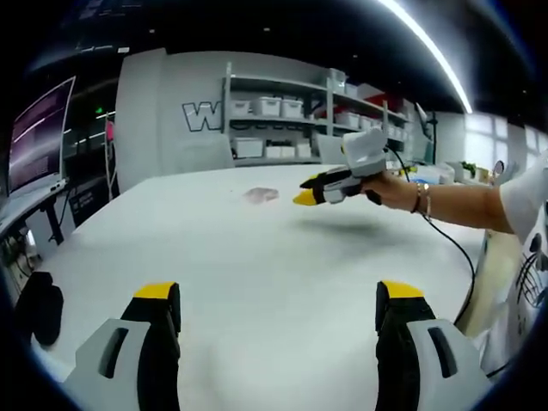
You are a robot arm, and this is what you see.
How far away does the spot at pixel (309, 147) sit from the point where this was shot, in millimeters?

Its depth is about 2552 mm.

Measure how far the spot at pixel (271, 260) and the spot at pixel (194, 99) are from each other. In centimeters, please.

277.6 cm or so.

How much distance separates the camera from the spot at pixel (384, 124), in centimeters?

About 275.6 cm.

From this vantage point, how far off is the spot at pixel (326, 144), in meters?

The depth is 1.425 m.

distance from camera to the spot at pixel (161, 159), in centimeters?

The camera is 221.6 cm from the spot at pixel (161, 159).

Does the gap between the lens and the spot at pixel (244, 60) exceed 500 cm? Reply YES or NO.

NO

